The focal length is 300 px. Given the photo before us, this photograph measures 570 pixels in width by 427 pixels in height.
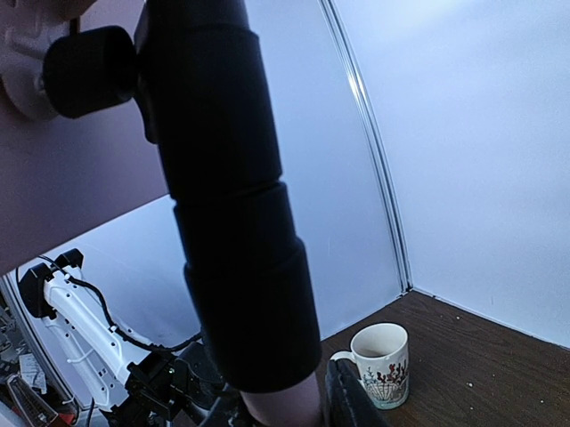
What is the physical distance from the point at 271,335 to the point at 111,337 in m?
0.368

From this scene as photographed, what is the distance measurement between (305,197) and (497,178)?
0.440 m

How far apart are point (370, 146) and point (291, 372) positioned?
0.782 metres

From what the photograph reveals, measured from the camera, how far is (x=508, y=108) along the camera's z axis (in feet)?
1.324

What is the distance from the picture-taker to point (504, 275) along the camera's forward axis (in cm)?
50.4

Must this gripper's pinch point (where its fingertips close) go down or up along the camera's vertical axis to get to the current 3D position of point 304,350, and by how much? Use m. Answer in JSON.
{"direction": "up", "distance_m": 0.022}

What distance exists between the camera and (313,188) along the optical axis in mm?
739

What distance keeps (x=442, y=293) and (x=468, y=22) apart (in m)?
0.640

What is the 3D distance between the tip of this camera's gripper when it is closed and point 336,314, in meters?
0.745

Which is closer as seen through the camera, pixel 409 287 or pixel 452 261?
pixel 452 261

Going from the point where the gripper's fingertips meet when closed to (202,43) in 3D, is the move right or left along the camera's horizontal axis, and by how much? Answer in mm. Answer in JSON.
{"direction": "left", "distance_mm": 19}

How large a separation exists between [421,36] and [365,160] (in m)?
0.360

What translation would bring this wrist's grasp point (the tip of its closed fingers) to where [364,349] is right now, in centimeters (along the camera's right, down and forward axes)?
(12.6, 17.9, 37.4)

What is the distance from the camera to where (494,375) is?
0.395 metres

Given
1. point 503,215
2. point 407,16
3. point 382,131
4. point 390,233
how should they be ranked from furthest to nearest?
point 390,233 → point 382,131 → point 407,16 → point 503,215

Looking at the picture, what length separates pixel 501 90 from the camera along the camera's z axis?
0.402 meters

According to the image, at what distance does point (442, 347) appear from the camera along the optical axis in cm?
52.8

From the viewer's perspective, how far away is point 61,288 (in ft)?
1.053

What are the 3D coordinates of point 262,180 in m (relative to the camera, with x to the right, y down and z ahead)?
(-0.005, -0.006, 0.060)

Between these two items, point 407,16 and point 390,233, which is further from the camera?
point 390,233

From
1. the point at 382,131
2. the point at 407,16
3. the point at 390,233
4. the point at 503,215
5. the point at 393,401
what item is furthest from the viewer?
the point at 390,233

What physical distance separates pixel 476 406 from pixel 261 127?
54.2 centimetres

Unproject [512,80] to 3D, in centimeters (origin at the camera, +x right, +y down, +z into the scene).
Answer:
(37.1, -21.8, 37.3)

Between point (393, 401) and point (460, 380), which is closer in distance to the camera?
point (393, 401)

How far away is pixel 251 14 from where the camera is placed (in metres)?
0.650

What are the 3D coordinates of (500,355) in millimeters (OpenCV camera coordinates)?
(402, 274, 433)

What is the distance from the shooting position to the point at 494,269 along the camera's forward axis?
0.527m
